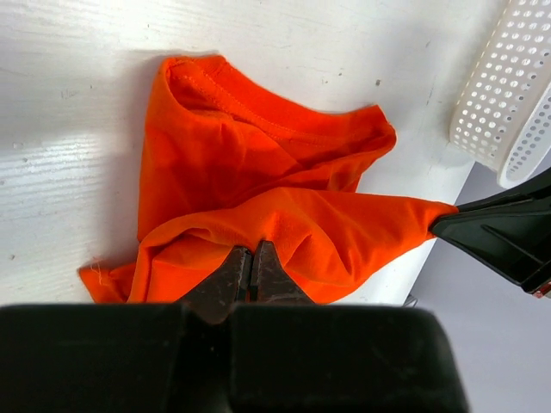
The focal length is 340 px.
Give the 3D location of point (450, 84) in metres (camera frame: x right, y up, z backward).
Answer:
(0.212, 0.146, -0.391)

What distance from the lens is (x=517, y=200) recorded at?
0.800 ft

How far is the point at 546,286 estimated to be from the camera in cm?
23.7

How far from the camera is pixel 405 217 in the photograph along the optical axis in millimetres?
240

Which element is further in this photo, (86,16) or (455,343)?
(455,343)

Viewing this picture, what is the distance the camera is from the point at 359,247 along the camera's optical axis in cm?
21.2

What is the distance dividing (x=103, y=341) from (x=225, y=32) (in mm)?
190

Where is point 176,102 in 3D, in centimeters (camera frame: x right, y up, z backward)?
(-4.7, 5.5, -17.4)

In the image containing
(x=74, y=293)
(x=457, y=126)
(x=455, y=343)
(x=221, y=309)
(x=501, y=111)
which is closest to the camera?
(x=221, y=309)

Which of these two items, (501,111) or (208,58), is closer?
(208,58)

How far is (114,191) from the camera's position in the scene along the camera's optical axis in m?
0.190

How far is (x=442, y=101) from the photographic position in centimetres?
40.0

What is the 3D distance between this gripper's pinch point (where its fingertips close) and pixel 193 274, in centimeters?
4.7

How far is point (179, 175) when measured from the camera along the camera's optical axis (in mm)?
197

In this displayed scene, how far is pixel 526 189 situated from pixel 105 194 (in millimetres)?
286

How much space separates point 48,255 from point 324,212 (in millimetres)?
159

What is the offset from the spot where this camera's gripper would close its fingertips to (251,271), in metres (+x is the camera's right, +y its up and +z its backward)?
(0.000, -0.003, 0.040)

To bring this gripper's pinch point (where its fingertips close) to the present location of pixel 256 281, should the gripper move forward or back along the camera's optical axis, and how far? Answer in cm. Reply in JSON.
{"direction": "back", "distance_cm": 5.3}

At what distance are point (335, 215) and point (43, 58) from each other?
0.168m

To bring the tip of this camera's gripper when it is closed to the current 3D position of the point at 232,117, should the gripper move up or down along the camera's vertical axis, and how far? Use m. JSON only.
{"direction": "up", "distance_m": 0.074}

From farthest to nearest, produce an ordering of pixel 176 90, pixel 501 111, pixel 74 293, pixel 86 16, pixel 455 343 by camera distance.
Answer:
pixel 455 343 → pixel 501 111 → pixel 74 293 → pixel 176 90 → pixel 86 16

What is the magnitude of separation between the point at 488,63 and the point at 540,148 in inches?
9.21

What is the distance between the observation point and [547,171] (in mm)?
247

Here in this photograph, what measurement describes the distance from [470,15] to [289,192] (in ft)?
1.011

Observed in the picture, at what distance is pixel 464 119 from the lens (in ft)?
1.350

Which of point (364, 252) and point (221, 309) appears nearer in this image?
point (221, 309)

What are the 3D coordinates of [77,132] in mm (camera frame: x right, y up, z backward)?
(-93, 38, -163)
